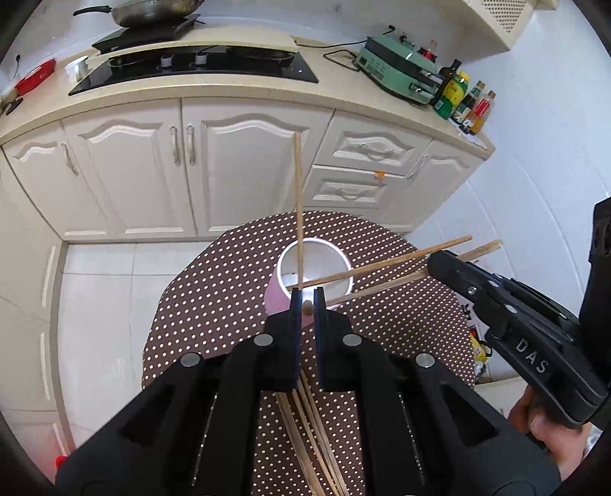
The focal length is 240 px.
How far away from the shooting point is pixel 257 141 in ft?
2.04

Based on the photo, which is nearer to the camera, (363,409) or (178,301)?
(363,409)

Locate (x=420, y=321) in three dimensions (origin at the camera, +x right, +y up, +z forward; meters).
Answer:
(0.200, -0.149, 0.360)

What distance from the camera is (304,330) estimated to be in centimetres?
30.3

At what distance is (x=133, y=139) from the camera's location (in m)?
0.48

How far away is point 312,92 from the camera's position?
0.51 meters

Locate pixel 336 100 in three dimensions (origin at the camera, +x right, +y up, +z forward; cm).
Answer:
(7.8, 35.3, 54.0)

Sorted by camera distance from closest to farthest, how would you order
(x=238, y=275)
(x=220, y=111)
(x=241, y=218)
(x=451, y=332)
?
(x=238, y=275)
(x=451, y=332)
(x=220, y=111)
(x=241, y=218)

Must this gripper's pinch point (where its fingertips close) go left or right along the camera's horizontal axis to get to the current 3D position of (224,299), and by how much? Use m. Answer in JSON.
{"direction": "left", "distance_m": 0.110}

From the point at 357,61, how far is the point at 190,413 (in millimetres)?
1082

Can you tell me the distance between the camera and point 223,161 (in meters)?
0.66

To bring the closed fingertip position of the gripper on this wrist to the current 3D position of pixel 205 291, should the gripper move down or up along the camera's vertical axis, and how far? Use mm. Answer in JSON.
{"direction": "down", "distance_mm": 40}

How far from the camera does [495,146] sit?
30.82 inches

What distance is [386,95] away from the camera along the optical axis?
2.228ft

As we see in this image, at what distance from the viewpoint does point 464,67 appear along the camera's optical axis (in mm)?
807

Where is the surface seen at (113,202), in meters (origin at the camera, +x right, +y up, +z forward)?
(-0.715, 0.125, 0.654)

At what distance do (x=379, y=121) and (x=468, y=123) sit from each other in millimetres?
531

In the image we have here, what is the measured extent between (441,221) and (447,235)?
0.09 meters

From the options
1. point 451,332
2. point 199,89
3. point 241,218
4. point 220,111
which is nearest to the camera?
point 451,332

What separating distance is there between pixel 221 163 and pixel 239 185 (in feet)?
0.40

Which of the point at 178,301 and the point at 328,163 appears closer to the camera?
the point at 178,301

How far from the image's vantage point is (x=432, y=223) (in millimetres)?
1231

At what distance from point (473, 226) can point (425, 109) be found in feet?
2.02

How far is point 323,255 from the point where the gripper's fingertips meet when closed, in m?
0.13

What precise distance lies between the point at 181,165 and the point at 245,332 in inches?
22.35

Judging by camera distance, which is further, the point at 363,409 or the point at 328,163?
the point at 328,163

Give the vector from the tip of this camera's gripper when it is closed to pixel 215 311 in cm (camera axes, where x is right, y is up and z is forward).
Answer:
(-11.9, -6.5, 15.3)
